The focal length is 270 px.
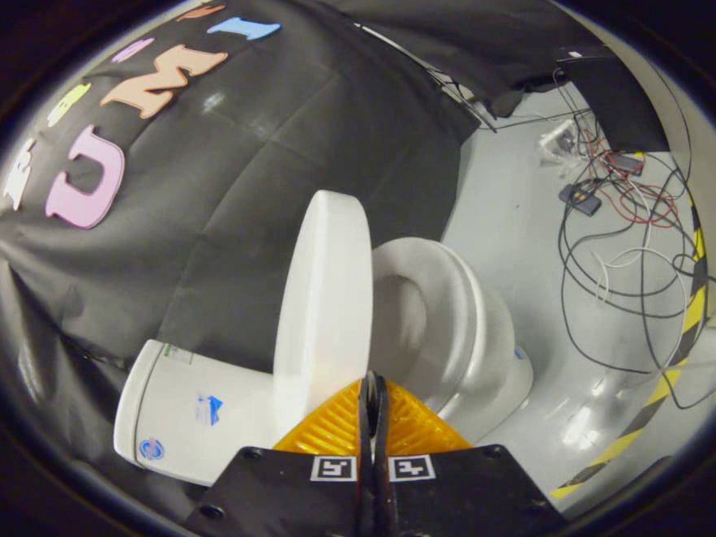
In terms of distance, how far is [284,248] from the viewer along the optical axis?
0.691 m

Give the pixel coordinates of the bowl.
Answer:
(500, 376)

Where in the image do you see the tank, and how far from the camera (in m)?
(192, 409), 0.329 m

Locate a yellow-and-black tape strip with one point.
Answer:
[670, 376]

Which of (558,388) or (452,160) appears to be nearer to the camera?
(558,388)

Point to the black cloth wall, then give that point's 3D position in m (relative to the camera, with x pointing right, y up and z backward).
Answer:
[241, 182], at (-0.301, 0.255, -0.603)

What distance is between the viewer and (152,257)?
0.547m

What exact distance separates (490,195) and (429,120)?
1.243 ft

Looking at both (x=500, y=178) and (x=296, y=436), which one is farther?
(x=500, y=178)

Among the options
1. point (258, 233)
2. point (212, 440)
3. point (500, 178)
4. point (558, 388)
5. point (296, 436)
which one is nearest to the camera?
point (296, 436)

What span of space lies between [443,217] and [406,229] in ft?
0.554

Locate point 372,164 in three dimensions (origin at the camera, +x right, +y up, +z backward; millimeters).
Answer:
(38, 354, -731)

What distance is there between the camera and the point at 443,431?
0.263ft

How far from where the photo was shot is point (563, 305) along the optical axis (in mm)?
450

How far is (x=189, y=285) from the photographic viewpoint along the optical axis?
60.7 centimetres

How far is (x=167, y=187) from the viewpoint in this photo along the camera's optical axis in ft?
1.716

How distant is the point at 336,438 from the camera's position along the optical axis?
82mm

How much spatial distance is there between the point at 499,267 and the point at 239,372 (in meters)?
0.703

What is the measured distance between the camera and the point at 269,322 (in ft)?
2.350

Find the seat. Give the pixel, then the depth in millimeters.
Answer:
[448,303], 235 millimeters

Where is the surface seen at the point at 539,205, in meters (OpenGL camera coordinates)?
(0.501, 0.211, -0.598)

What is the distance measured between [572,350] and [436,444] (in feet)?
1.738
